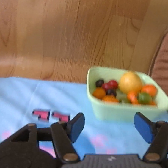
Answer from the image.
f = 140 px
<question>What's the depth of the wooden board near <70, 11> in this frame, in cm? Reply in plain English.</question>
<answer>The distance from the camera to the wooden board near <70, 11> is 31.5 centimeters.</answer>
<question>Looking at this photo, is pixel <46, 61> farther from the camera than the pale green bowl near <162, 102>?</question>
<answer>Yes.</answer>
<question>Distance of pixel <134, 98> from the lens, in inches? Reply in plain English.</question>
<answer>Pixel <134, 98> appears at a camera distance of 11.0 inches.</answer>
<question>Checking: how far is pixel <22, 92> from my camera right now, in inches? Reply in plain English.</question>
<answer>From where the picture was taken, pixel <22, 92> is about 12.0 inches away.</answer>
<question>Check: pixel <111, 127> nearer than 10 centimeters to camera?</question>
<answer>No.</answer>
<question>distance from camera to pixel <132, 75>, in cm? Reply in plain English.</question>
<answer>Relative to the camera, pixel <132, 75> sits at a depth of 31.8 centimeters.</answer>
